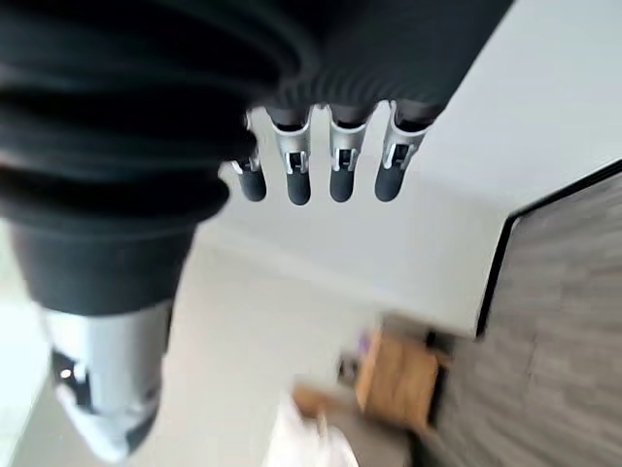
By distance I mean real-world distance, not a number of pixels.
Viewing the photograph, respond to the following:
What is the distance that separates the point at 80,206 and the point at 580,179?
1534 millimetres

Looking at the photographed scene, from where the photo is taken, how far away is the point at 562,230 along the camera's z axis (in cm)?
118.2

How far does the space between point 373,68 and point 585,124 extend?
1.230 meters

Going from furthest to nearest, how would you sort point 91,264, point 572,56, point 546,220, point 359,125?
point 546,220 > point 572,56 > point 359,125 > point 91,264

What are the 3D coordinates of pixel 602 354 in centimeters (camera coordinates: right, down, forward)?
(85.4, 29.6, 85.5)

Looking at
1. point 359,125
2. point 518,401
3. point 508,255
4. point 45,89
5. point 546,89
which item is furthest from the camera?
point 508,255

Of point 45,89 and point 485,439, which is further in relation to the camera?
point 485,439

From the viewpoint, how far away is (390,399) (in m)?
1.622

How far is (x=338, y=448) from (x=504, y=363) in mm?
747

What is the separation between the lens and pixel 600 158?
3.289 ft

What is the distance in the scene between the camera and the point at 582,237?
1069mm

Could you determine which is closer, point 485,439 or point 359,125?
point 359,125

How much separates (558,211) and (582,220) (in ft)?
0.517

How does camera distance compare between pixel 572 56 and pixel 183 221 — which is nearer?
pixel 183 221

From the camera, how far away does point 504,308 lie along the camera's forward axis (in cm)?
135.9

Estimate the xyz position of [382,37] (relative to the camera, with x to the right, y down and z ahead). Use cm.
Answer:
(1.9, -4.8, 7.0)

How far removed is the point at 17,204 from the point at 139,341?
50mm

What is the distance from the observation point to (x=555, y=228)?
1.222m

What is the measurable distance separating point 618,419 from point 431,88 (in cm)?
111.0

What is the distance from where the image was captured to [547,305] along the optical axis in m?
1.125

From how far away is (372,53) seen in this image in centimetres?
7.3

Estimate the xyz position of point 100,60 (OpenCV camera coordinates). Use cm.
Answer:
(-3.1, -3.0, 4.9)

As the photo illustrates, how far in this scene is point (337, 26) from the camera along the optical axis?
0.065 meters
